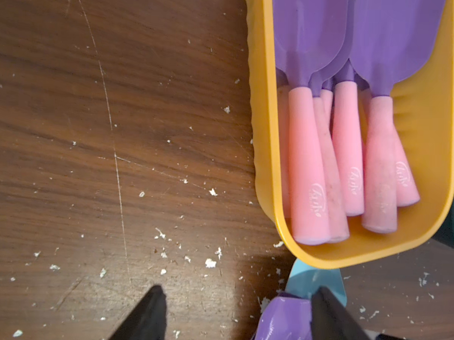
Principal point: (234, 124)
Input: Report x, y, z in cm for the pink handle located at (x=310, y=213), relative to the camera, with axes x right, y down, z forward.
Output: [5.2, 4.9, 17.9]
